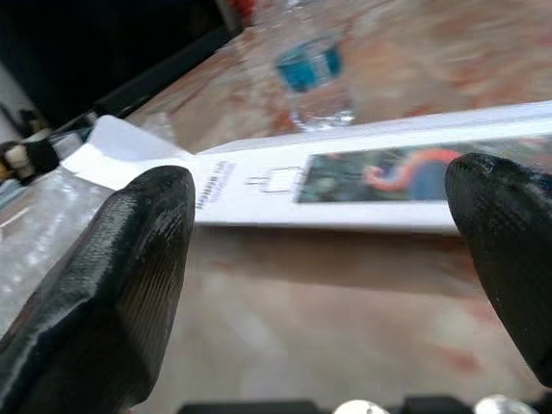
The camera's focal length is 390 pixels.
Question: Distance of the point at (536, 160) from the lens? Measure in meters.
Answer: Approx. 0.140 m

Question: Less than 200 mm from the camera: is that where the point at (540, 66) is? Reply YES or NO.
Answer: NO

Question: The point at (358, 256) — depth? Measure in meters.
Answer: Approx. 0.181 m

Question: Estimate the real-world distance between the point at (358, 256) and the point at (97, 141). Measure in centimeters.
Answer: Approx. 18.8 cm

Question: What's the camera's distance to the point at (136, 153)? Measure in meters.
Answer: Approx. 0.263 m

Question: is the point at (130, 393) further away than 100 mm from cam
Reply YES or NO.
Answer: NO

